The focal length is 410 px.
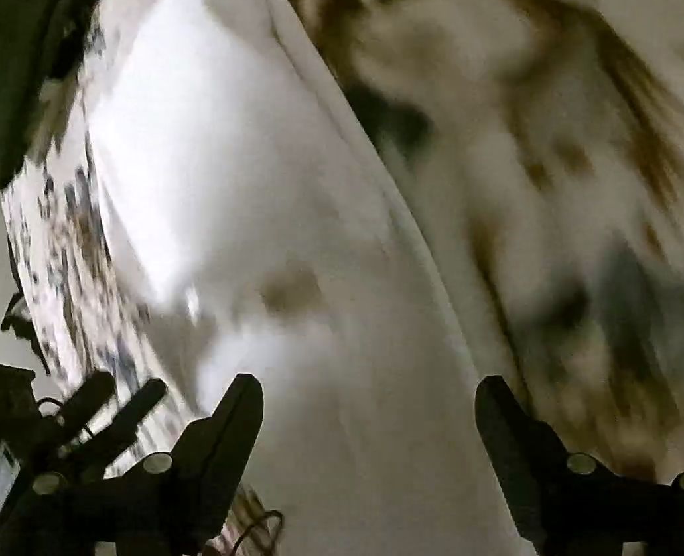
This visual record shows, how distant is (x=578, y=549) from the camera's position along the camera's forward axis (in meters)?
0.050

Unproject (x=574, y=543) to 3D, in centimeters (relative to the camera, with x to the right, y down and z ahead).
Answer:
(3.9, 4.6, 5.2)

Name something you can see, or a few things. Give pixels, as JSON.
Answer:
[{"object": "floral cover", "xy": [635, 123]}]

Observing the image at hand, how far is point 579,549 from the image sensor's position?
50 millimetres

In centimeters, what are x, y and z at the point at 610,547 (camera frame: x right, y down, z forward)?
(4.6, 4.7, 4.8)

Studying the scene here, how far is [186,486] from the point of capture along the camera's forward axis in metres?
0.072

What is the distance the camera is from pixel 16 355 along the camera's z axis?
1.648 m

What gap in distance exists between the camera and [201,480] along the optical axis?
7.4 centimetres

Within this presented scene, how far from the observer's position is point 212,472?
0.258 ft

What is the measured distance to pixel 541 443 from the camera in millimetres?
77

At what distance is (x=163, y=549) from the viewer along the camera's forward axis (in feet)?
0.182
